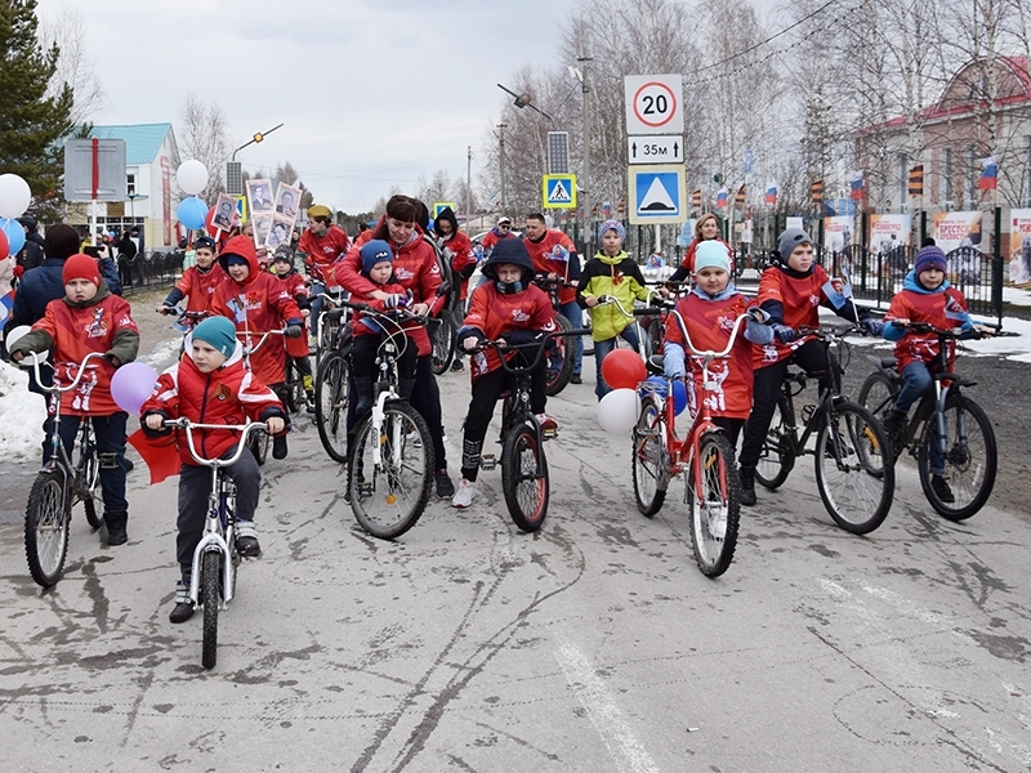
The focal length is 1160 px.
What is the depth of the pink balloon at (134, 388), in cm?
634.8
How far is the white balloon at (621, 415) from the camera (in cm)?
760.9
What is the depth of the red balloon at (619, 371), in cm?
777.7
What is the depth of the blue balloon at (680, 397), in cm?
694.9
